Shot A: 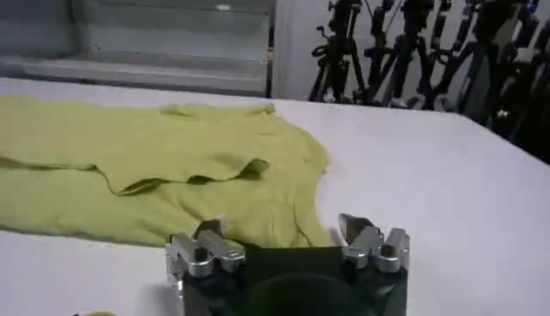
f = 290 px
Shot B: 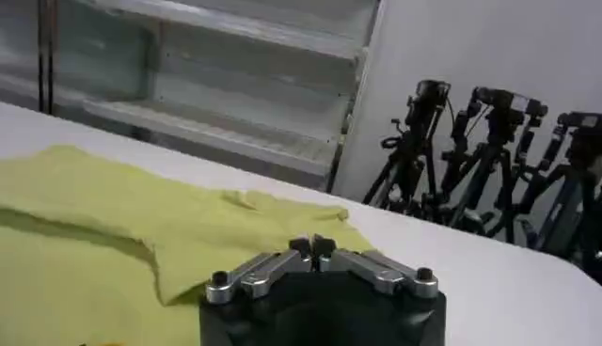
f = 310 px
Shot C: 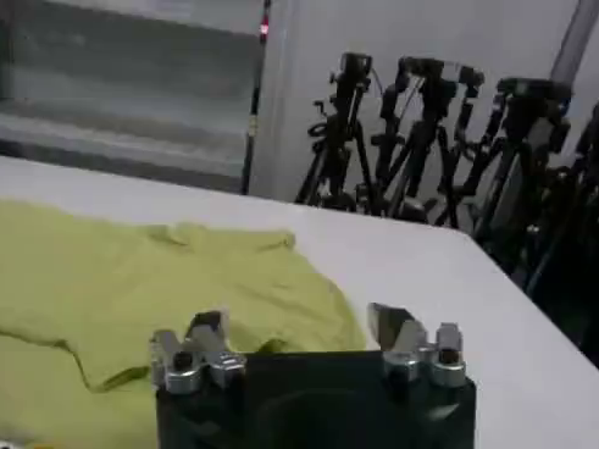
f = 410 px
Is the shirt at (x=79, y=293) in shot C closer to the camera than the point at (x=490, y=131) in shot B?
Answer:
Yes.
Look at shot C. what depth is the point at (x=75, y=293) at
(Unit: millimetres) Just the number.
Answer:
351
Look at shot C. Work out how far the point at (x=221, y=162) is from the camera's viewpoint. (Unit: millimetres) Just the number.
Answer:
1088
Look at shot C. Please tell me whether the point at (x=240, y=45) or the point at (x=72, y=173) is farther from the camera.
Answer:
point at (x=240, y=45)
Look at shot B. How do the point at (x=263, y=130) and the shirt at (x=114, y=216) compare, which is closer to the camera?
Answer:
shirt at (x=114, y=216)
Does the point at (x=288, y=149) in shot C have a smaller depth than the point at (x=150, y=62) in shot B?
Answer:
No.
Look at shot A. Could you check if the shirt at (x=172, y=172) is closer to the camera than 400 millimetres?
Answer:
Yes.
